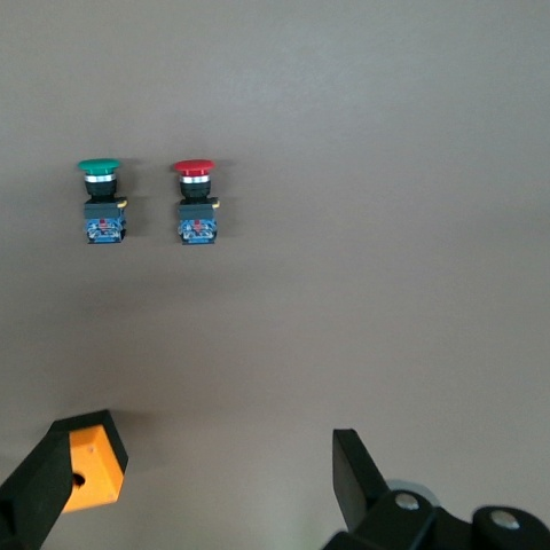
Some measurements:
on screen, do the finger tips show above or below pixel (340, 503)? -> Above
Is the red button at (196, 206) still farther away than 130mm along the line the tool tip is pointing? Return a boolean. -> True
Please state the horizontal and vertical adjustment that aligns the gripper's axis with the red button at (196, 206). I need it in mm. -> left 20 / up 95
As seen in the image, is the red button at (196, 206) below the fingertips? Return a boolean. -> False
